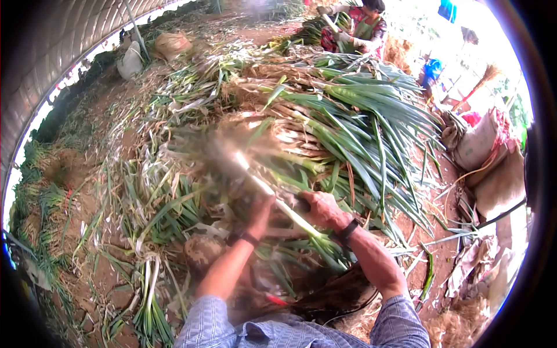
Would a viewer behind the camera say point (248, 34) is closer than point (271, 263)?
No

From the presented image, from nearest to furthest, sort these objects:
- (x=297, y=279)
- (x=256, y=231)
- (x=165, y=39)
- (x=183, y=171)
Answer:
(x=256, y=231)
(x=297, y=279)
(x=183, y=171)
(x=165, y=39)

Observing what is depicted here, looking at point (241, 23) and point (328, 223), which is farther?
point (241, 23)

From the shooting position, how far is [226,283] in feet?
1.163

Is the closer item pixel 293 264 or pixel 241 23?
pixel 293 264

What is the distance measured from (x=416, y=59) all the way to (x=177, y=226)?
10.178 ft

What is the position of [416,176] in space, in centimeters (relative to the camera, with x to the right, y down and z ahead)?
(68.3, 4.4, 59.8)

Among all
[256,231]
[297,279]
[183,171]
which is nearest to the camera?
[256,231]

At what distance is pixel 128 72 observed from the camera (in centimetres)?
180.0

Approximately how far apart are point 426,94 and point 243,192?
214.1cm

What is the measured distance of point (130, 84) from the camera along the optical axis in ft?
6.099

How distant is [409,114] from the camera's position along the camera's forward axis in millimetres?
506

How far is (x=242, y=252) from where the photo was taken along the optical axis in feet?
1.390

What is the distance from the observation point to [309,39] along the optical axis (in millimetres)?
1818

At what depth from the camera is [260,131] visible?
70.1 cm

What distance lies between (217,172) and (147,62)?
2597mm

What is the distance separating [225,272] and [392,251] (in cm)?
89.3

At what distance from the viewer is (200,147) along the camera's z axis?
1098 mm

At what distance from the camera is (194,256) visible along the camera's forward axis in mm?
387

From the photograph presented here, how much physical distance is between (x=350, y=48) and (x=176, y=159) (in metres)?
1.552

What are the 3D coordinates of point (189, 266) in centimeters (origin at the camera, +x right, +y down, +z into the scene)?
(-20.5, 26.2, 38.6)

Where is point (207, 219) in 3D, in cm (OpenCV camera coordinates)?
(-29.3, 26.2, 82.5)

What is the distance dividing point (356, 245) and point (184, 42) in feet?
9.443
